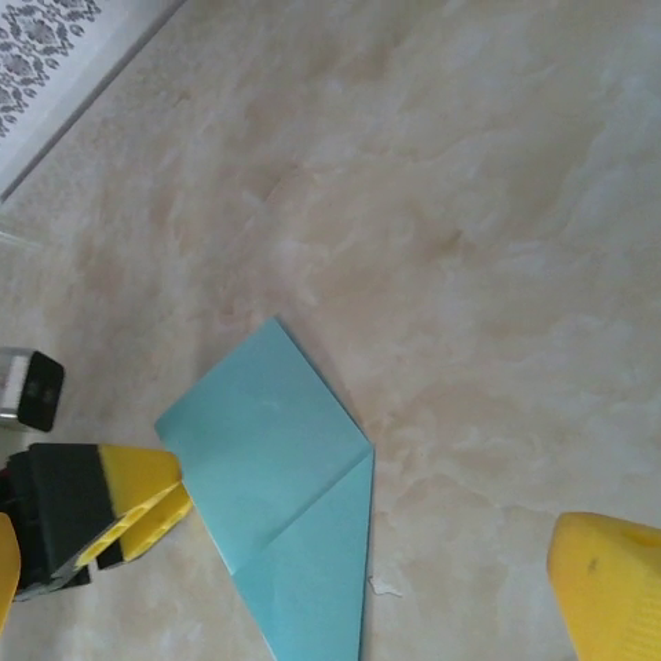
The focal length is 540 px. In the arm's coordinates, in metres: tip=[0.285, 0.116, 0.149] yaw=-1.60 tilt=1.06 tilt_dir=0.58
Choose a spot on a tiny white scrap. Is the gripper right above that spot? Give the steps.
Tiny white scrap: pixel (387, 590)
Going straight down, the gripper lands at: (569, 535)
Gap right in the picture ≈ -0.077 m
Gap up in the picture ≈ -0.021 m
Picture right, in the arm's axes = (cos(yaw), sin(yaw)) = (cos(-1.60), sin(-1.60)) = (-0.029, -1.000)
Picture up, in the arm's axes = (-sin(yaw), cos(yaw)) = (1.000, -0.029)
Move = gap right · picture right + gap up · picture up = -0.077 · (-0.029, -1.000) + (-0.021) · (1.000, -0.029) = (-0.019, 0.078) m
Goal = tip + move = (0.285, 0.116) + (-0.019, 0.078) = (0.266, 0.194) m
Length of the move = √((-0.019)² + 0.078²) = 0.080 m
Lined up (within 0.02 m)? 0.080 ≥ 0.02, so no
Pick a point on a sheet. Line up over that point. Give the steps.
Sheet: pixel (281, 474)
Going straight down, the gripper lands at: (569, 535)
Gap right in the picture ≈ -0.132 m
Gap up in the picture ≈ 0.030 m
Picture right, in the arm's axes = (cos(yaw), sin(yaw)) = (cos(-1.60), sin(-1.60)) = (-0.029, -1.000)
Picture up, in the arm's axes = (-sin(yaw), cos(yaw)) = (1.000, -0.029)
Move = gap right · picture right + gap up · picture up = -0.132 · (-0.029, -1.000) + 0.030 · (1.000, -0.029) = (0.034, 0.131) m
Goal = tip + move = (0.285, 0.116) + (0.034, 0.131) = (0.319, 0.247) m
Length of the move = √(0.034² + 0.131²) = 0.135 m
Lined up before moving (within 0.02 m)? 0.135 ≥ 0.02, so no
